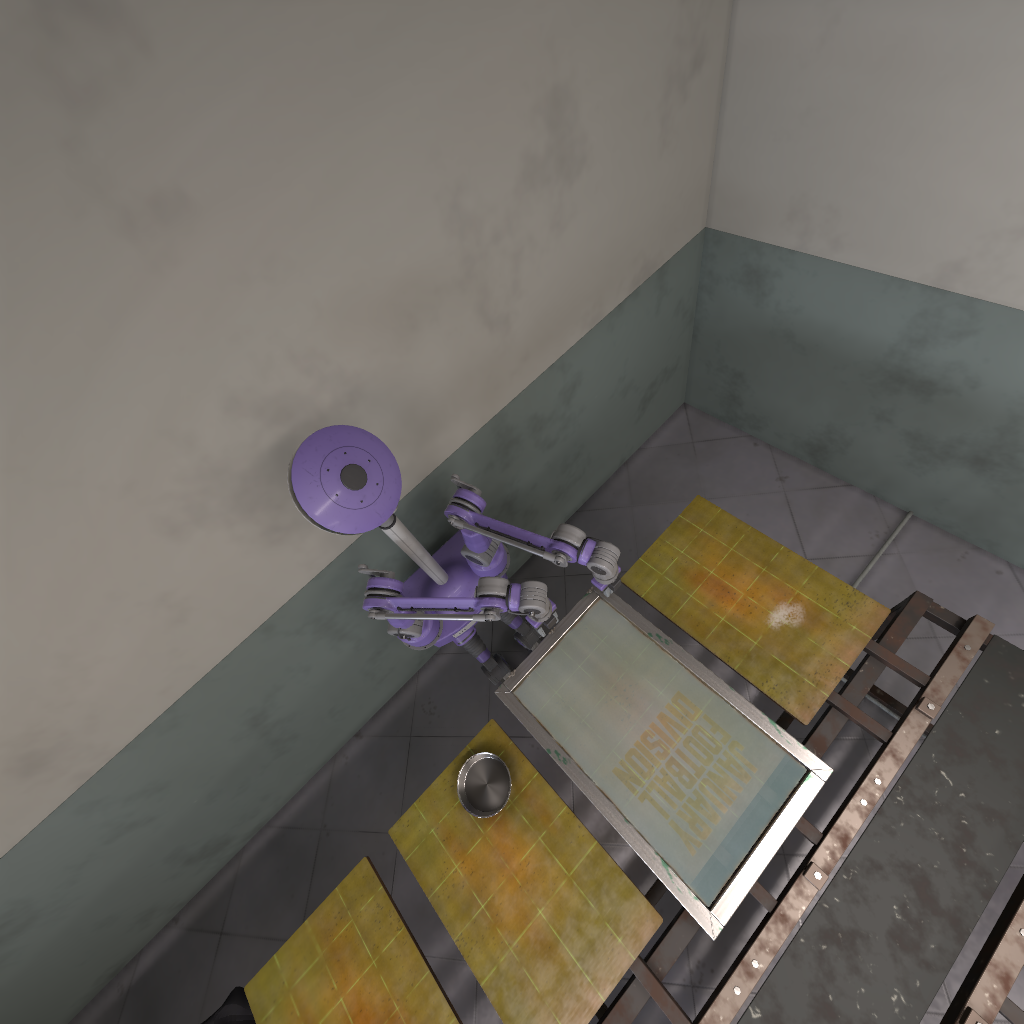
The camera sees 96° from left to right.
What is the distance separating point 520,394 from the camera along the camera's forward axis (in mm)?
1774

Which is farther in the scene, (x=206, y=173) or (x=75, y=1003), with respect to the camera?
(x=75, y=1003)

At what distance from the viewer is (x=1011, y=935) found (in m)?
0.91

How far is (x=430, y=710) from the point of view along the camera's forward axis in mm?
2342

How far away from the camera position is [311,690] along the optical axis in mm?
1905

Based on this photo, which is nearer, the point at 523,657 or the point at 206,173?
the point at 206,173

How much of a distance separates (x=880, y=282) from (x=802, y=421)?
79.8 cm

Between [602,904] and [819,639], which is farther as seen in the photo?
[819,639]

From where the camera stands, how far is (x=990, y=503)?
195.1 cm

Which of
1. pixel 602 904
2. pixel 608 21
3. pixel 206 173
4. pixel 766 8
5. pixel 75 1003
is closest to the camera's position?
pixel 206 173

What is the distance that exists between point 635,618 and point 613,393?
50.25 inches

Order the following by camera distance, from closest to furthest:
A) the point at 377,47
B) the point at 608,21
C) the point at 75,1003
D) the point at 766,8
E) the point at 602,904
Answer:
the point at 377,47 < the point at 602,904 < the point at 608,21 < the point at 766,8 < the point at 75,1003

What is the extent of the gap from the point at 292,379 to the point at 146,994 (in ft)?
9.18

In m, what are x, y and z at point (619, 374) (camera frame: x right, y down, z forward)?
(0.512, -0.655, 2.197)

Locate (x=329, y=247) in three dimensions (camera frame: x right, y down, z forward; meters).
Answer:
(-0.409, -0.593, 1.033)

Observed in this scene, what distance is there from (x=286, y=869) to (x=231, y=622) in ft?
4.92

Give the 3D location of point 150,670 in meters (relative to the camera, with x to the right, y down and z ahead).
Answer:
(-1.037, 0.455, 1.323)

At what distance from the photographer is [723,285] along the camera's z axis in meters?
2.14

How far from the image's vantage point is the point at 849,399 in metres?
2.09

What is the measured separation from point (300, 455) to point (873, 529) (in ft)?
8.53

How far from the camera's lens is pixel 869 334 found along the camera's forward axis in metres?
1.83

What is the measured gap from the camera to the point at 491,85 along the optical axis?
1079 mm

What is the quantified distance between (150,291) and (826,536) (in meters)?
2.74
